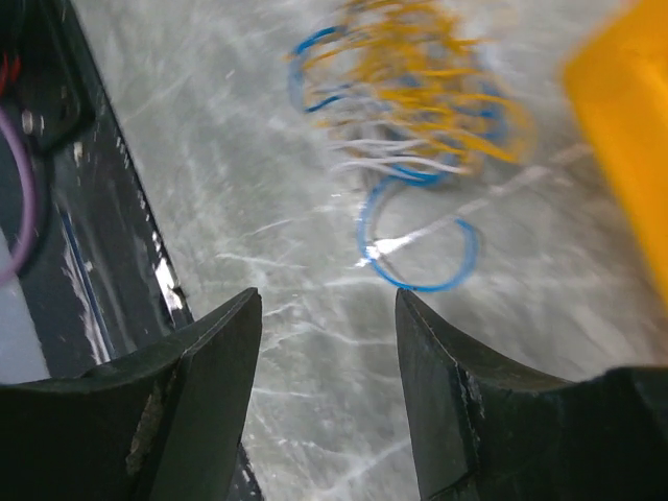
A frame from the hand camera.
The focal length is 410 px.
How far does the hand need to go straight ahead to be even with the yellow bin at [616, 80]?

36 mm.

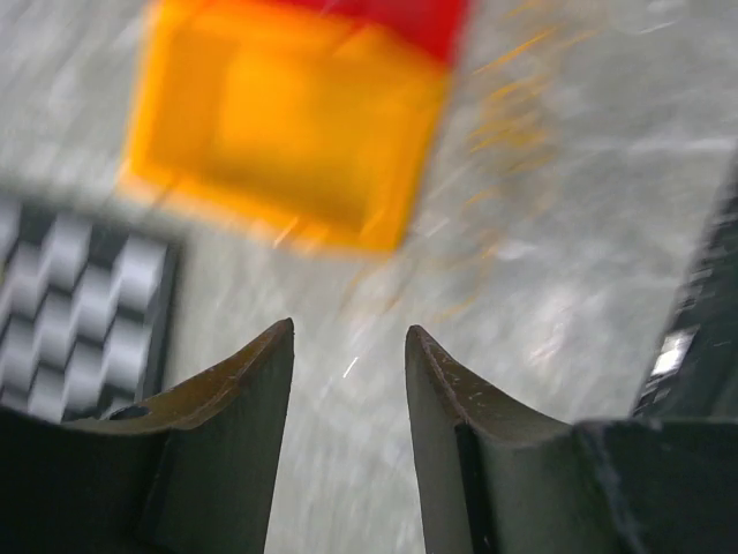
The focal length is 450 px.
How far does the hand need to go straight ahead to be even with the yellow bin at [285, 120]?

226 mm.

